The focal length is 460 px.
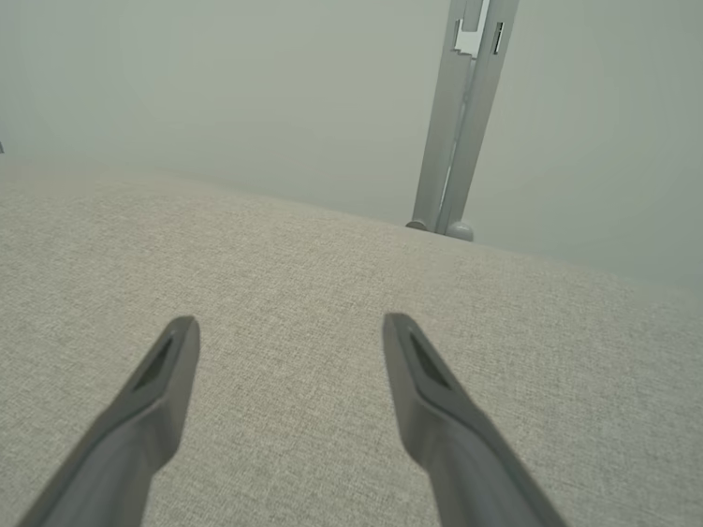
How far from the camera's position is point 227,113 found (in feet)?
2.452

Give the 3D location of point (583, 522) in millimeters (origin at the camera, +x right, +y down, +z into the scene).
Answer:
(89, 101, 187)

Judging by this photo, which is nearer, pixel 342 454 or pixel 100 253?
pixel 342 454

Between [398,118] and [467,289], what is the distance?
0.411 metres

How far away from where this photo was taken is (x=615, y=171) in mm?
624

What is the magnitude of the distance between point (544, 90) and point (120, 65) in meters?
0.666

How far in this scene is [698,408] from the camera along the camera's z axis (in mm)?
252

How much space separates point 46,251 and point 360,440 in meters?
0.268

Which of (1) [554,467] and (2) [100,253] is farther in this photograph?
(2) [100,253]

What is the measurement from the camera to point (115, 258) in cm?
31.0

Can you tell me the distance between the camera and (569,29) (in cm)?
57.2

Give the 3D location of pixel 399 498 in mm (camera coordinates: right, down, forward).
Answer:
(19, 94, 184)

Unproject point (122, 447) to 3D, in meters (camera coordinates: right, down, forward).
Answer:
(-0.037, 0.030, 0.068)

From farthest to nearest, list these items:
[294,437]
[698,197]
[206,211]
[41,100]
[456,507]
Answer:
[41,100] → [698,197] → [206,211] → [294,437] → [456,507]

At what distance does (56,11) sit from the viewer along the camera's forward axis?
2.499ft

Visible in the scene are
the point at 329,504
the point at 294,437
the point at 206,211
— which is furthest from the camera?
the point at 206,211

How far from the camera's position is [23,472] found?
0.171 meters

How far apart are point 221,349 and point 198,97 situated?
24.80 inches

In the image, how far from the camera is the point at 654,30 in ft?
1.802

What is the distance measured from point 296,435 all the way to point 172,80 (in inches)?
28.58

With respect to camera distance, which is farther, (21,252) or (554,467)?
(21,252)

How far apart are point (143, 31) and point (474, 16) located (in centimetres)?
50.7

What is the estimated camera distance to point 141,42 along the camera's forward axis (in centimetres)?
73.9
